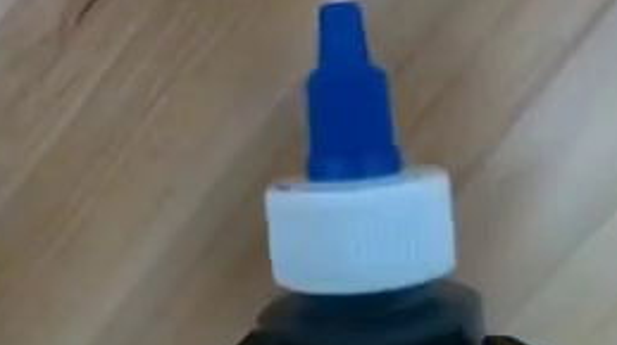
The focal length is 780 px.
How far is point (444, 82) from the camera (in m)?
0.13
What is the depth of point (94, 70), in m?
0.13
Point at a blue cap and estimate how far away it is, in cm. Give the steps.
Location: (353, 151)
Opposite edges: (353, 3), (353, 179)
Size in pixels = 179 - 3 = 176 px
Actual size ≈ 2.5 cm
Distance = focal length · actual size / size in pixels = 780 · 2.5 / 176 = 11.1 cm
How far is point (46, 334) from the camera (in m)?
0.14
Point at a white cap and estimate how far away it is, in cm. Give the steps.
Location: (360, 231)
Opposite edges: (271, 243), (454, 225)
Size in pixels = √((454 - 271)² + (243 - 225)²) = 184 px
Actual size ≈ 2.5 cm
Distance = focal length · actual size / size in pixels = 780 · 2.5 / 184 = 10.6 cm
